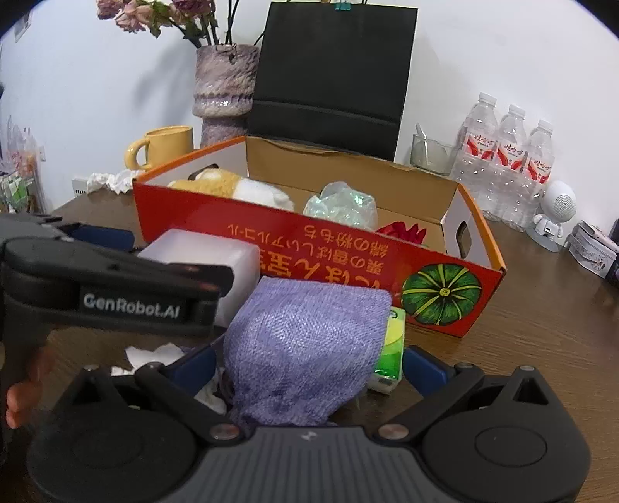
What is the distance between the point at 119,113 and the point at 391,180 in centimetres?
84.4

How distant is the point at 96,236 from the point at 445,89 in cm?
56.4

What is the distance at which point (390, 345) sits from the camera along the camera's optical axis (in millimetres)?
176

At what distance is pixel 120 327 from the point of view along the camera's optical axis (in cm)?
7.6

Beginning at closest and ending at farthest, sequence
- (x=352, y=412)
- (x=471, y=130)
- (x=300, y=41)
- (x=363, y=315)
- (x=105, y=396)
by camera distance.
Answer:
(x=105, y=396), (x=352, y=412), (x=363, y=315), (x=300, y=41), (x=471, y=130)

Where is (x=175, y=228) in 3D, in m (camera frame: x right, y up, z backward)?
(-0.123, 0.046, -0.238)

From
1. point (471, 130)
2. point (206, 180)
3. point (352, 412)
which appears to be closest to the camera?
point (352, 412)

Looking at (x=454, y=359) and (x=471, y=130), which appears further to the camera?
(x=471, y=130)

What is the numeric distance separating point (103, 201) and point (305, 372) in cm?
42.2

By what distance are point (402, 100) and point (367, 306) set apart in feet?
1.103

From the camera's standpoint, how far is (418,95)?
1.402ft

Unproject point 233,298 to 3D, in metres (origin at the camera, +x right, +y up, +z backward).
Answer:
(-0.053, -0.013, -0.191)

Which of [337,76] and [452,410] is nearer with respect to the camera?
[452,410]

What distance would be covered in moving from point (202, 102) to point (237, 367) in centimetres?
50.4

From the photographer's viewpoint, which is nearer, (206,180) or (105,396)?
(105,396)

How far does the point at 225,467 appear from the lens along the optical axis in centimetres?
4.4

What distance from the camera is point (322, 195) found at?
0.838 feet

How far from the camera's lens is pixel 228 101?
43.4cm

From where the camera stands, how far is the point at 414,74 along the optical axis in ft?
1.327

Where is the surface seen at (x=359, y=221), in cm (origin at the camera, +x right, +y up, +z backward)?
(4.4, 5.1, -25.4)

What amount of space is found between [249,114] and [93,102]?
0.709 metres

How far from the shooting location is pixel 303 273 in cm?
22.2

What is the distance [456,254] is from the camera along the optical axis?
0.934 feet
